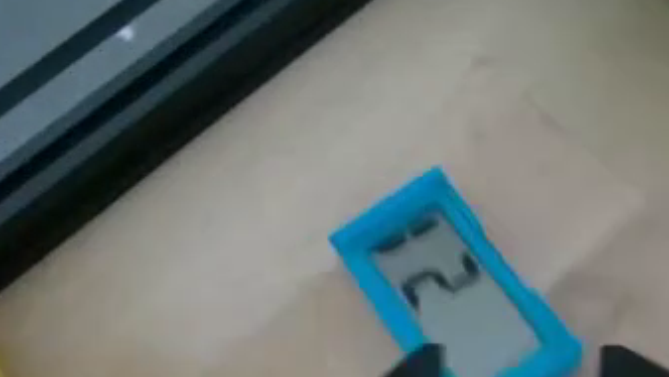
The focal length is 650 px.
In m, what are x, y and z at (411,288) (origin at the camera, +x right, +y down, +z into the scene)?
(0.019, 0.024, 0.154)

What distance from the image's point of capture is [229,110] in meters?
0.21

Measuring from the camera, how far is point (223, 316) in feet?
0.58

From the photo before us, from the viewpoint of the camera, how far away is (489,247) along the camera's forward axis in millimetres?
152

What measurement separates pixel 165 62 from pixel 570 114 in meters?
0.12

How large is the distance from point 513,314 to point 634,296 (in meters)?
0.03

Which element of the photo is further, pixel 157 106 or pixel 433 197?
pixel 157 106

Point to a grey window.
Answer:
(455, 296)

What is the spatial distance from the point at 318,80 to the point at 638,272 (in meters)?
0.11

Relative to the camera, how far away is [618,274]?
0.15 m

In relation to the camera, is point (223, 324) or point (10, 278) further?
point (10, 278)

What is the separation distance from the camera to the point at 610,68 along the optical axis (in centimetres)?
18.0

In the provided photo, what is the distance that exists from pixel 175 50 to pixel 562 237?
0.400 feet

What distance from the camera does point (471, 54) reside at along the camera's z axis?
19.5 cm

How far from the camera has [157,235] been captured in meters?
0.20

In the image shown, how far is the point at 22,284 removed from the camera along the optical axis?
20.0 cm

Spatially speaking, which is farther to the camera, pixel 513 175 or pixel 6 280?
pixel 6 280

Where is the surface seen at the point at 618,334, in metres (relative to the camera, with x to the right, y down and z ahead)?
(0.069, 0.035, 0.145)
